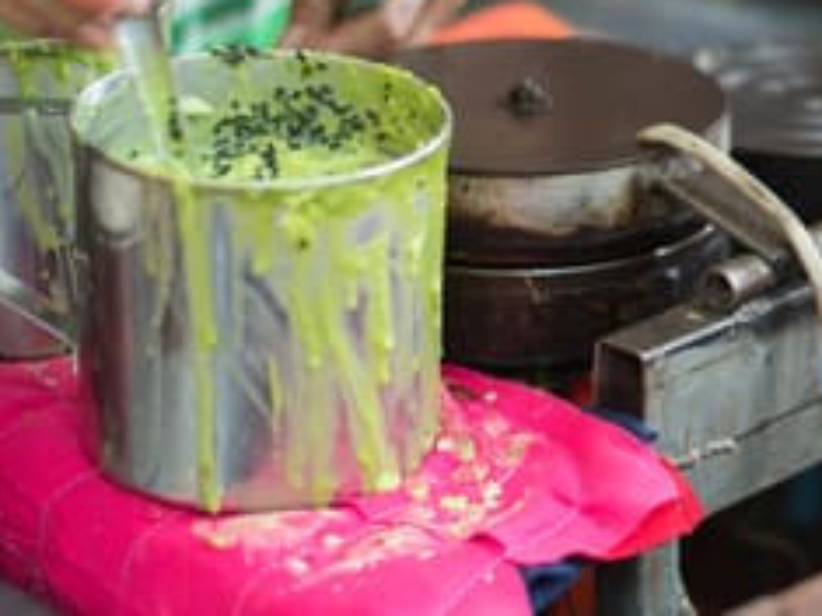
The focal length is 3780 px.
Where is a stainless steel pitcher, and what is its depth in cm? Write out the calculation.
Location: (264, 278)
Endpoints: (246, 509), (281, 54)
Apparent size = √((281 - 246)² + (509 - 54)²) = 456 px
Physical size ≈ 16.5 cm
Depth = focal length · physical size / apparent size = 3780 · 16.5 / 456 = 136.8 cm
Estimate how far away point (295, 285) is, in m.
1.35
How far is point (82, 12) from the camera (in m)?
1.43
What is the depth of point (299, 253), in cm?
134.4
